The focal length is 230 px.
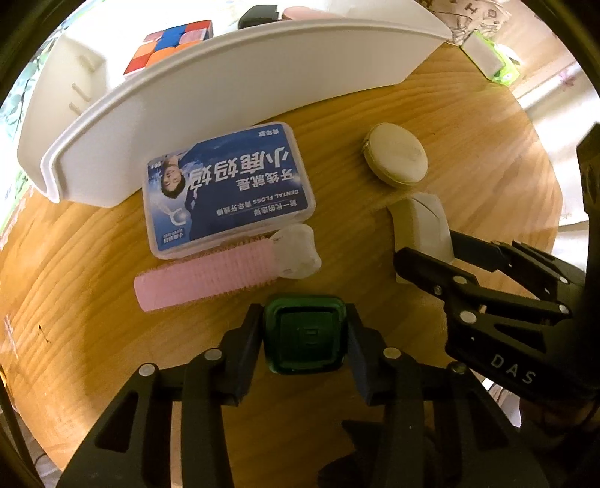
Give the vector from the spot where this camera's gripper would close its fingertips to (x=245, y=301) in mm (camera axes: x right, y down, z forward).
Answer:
(-33, -4, 3)

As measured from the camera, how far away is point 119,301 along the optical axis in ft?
0.39

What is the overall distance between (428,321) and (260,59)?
20.0 cm

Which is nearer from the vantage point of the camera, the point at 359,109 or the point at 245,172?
the point at 245,172

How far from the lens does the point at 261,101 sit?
0.386ft

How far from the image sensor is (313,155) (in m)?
0.15

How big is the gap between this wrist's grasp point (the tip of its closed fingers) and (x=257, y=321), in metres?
0.04

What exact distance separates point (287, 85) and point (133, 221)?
13.3 centimetres

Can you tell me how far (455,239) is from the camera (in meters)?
0.14

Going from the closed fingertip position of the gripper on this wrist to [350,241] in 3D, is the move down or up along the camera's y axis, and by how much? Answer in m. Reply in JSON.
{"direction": "up", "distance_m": 0.041}

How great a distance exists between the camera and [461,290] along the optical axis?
79 millimetres

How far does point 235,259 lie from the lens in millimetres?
110

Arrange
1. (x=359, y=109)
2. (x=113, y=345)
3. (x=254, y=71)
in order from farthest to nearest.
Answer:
(x=359, y=109) > (x=113, y=345) > (x=254, y=71)

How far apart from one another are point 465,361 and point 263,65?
0.512 feet

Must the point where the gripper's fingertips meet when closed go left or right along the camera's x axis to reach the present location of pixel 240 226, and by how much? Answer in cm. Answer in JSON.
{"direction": "left", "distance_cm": 2.8}

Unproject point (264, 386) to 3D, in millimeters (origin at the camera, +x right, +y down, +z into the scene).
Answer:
(-23, 88, 129)

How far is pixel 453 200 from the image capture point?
0.17 metres

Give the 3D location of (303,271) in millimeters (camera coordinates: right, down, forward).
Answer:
(2, 10, 113)

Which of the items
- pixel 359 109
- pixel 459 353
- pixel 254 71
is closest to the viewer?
pixel 459 353

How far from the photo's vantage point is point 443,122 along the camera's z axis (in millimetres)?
178

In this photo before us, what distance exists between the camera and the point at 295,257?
11.2 cm

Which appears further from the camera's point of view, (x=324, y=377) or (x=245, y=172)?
(x=324, y=377)

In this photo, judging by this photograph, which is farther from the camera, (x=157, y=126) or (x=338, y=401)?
(x=338, y=401)

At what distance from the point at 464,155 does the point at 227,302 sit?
0.25m

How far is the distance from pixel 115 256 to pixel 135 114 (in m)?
0.10

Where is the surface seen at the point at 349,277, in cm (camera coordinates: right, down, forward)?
(3.2, 1.7, 14.5)

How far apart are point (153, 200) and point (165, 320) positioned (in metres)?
0.07
